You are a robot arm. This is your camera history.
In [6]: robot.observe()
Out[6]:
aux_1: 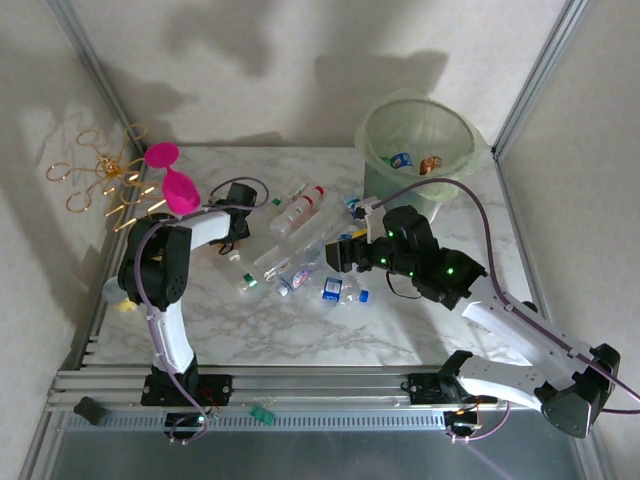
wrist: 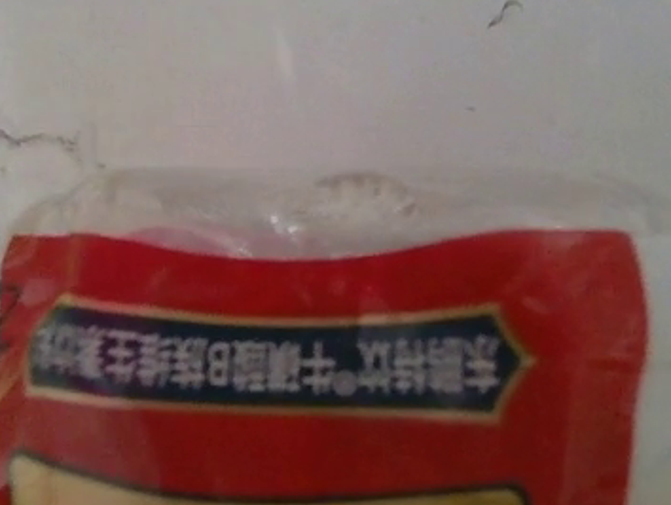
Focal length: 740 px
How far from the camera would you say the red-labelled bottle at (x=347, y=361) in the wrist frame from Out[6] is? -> 2.0 in
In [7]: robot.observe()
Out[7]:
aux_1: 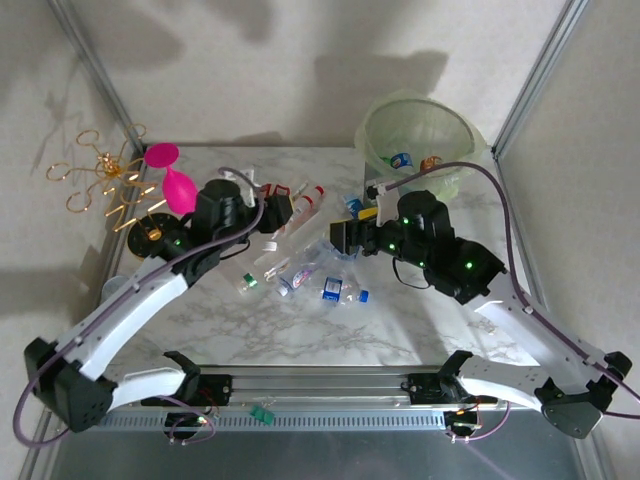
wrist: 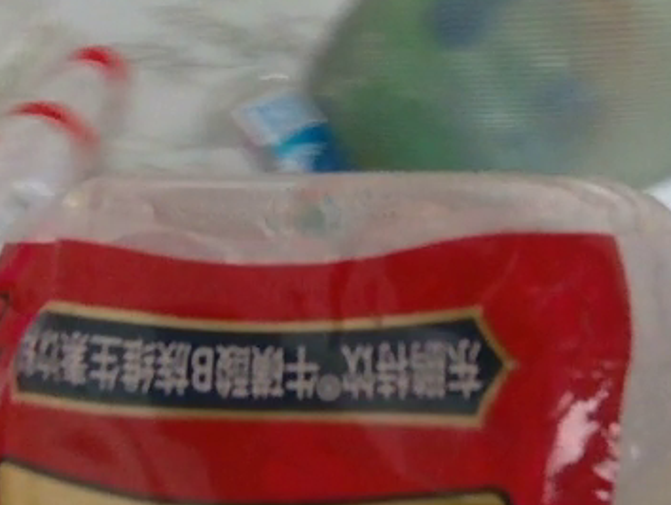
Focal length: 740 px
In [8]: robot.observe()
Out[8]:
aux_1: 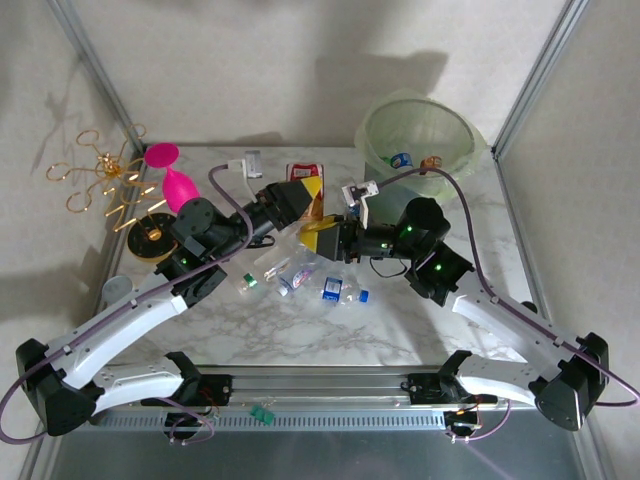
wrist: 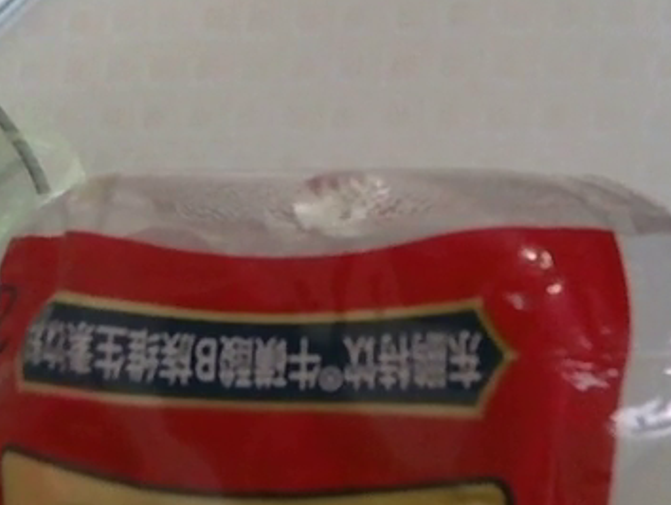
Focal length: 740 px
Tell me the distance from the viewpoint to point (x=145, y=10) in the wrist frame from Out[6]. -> 4.3 in
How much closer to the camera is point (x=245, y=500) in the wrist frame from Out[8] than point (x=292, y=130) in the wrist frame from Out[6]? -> 1.9 in
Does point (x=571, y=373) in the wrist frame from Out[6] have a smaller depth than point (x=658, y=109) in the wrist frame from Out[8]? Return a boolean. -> true
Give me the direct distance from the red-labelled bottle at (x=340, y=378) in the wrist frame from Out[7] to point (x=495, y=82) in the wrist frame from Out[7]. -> 12.5 in
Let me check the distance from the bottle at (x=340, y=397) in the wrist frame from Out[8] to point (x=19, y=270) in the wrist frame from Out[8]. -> 1.1 in
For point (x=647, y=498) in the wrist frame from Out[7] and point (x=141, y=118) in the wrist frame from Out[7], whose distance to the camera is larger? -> point (x=141, y=118) in the wrist frame from Out[7]
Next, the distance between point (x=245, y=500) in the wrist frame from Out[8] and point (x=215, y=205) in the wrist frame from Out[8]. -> 1.0 in
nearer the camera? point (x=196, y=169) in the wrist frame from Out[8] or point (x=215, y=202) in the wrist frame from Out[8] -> point (x=215, y=202) in the wrist frame from Out[8]
